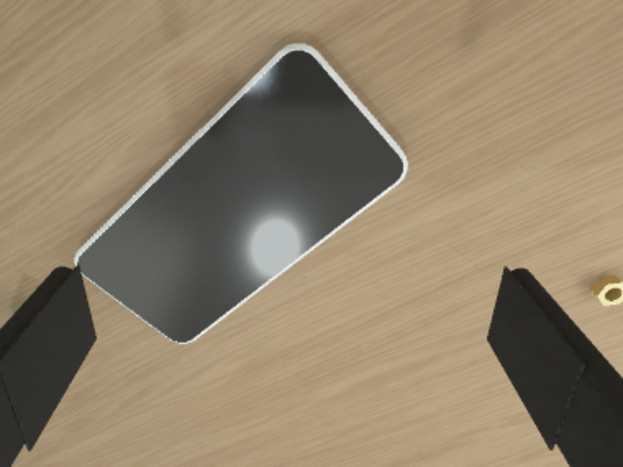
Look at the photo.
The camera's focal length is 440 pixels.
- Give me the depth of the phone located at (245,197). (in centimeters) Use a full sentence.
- The phone located at (245,197) is at a depth of 19.1 centimeters.
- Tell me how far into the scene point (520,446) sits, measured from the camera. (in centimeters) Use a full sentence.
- The range from the camera to point (520,446) is 28.6 centimeters.
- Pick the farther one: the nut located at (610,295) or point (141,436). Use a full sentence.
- Out of the nut located at (610,295) and point (141,436), the one further from the camera is point (141,436).
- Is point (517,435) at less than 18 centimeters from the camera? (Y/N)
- N
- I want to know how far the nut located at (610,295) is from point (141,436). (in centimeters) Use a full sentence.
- The straight-line distance between the nut located at (610,295) and point (141,436) is 27.8 centimeters.
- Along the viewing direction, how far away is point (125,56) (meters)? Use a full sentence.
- The estimated depth of point (125,56) from the camera is 0.169 meters.
